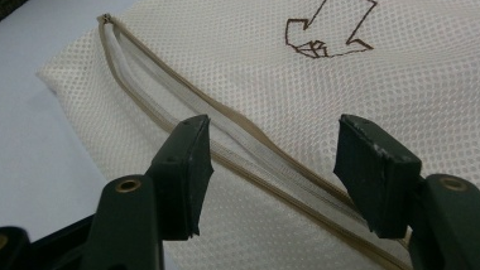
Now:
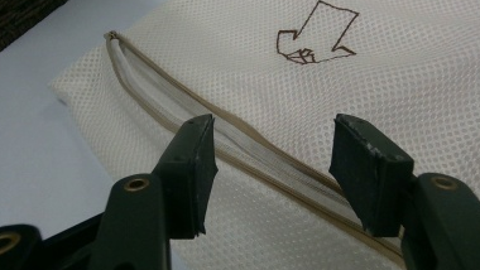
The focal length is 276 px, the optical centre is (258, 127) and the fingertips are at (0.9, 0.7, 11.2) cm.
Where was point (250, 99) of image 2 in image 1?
[255, 95]
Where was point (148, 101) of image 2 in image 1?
[142, 96]
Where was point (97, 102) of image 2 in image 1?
[90, 93]
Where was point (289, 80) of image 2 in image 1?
[299, 75]
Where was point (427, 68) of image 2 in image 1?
[454, 69]
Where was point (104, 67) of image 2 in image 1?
[96, 54]
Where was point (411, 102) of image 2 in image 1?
[434, 107]
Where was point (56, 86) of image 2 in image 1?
[45, 73]
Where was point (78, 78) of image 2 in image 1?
[69, 66]
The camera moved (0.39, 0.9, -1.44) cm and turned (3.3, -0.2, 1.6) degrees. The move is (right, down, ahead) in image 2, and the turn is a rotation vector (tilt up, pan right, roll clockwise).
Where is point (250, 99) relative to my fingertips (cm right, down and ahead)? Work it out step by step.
Match in image 1: (255, 95)
Lens distortion: small
With the camera's turn undone = (255, 95) rotated by (-3.3, 0.2, -1.6) degrees = (255, 111)
Disparity in y = 111 - 99 = 12 px
Pixels from centre = 111 - 127 = -16 px
Depth = (focal length × move down - pixels from centre × move ahead) / disparity = (276 × 0.9 - (-16) × (-1.44)) / 12 = (248.4 - 23.04) / 12 = 225.36 / 12 = 18.8 cm
Right of the camera = (x - centre x) × depth / focal length = (250 - 258) × 18.8 / 276 = -0.5 cm
Down from the camera = (y - centre y) × depth / focal length = (99 - 127) × 18.8 / 276 = -1.9 cm
Offset = (right, down, depth) - fingertips = (-0.5, -1.9, 18.8) - (0.9, 0.7, 11.2) = (-1.4, -2.6, 7.6) cm
Between the fingers? no
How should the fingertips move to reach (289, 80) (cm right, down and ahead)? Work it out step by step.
Match in image 1: (299, 75)
Lens distortion: small
With the camera's turn undone = (299, 75) rotated by (-3.3, 0.2, -1.6) degrees = (298, 90)
Disparity in y = 90 - 80 = 10 px
Pixels from centre = 90 - 127 = -37 px
Depth = (focal length × move down - pixels from centre × move ahead) / disparity = (276 × 0.9 - (-37) × (-1.44)) / 10 = (248.4 - 53.28) / 10 = 195.12 / 10 = 19.5 cm
Right of the camera = (x - centre x) × depth / focal length = (289 - 258) × 19.5 / 276 = 2.2 cm
Down from the camera = (y - centre y) × depth / focal length = (80 - 127) × 19.5 / 276 = -3.3 cm
Offset = (right, down, depth) - fingertips = (2.2, -3.3, 19.5) - (0.9, 0.7, 11.2) = (1.3, -4.0, 8.3) cm
Between the fingers? no
